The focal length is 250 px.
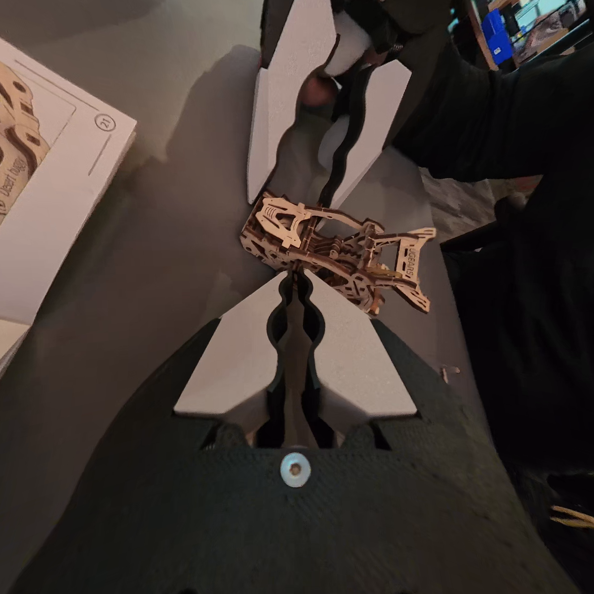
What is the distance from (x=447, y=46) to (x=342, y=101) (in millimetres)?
204

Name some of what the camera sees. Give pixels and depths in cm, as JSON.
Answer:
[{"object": "grey desk", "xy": [144, 257], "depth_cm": 11.7}, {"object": "dark sleeve", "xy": [498, 122], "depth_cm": 31.3}, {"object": "instruction booklet", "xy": [64, 180], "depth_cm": 8.9}, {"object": "wooden model", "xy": [334, 254], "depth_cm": 15.4}]

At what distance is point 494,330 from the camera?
317 millimetres

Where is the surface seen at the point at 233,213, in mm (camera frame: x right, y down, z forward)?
(-39, -52, 154)

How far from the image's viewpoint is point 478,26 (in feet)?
5.317

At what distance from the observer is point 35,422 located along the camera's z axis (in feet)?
0.278

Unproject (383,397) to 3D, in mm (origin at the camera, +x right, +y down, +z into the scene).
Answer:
(23, 27, 67)

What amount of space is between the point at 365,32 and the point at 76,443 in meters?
0.240

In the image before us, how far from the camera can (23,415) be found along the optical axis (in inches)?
3.28

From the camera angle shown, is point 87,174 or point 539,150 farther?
point 539,150

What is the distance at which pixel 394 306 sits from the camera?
250 mm

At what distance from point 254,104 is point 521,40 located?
4.573m

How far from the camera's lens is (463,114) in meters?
0.308

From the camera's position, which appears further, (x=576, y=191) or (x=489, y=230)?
(x=489, y=230)

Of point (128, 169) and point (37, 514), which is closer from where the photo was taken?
point (37, 514)

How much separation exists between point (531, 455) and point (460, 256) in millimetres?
313

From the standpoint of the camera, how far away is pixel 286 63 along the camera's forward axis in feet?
0.404

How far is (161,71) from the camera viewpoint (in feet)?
0.472
